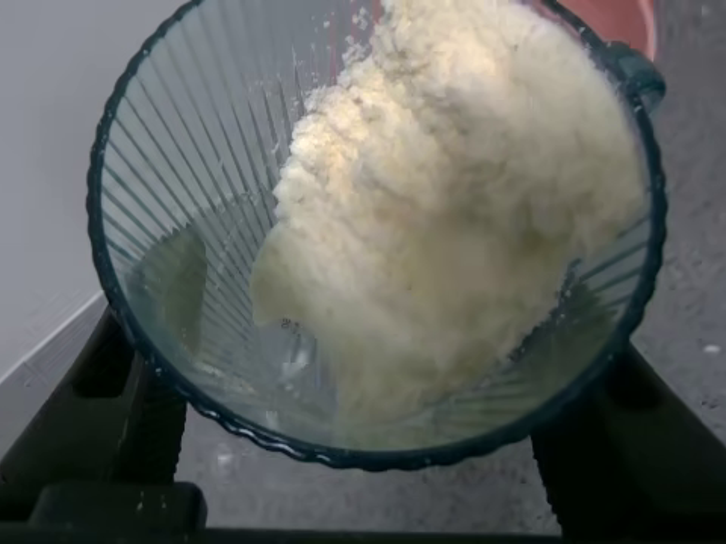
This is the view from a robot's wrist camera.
[INFO] pixel column 93, row 461 depth value (meters): 0.07
[INFO] pixel column 688, row 321 depth value (meters): 0.24
[INFO] distance between pixel column 0, row 251 and pixel column 31, row 55 (meters): 0.19
[INFO] distance camera to pixel column 52, row 218 (meters): 0.40
[INFO] nearer of pixel column 71, row 40 and pixel column 0, row 251: pixel column 71, row 40
[INFO] sensor-to-pixel column 235, row 458 distance (meters): 0.34
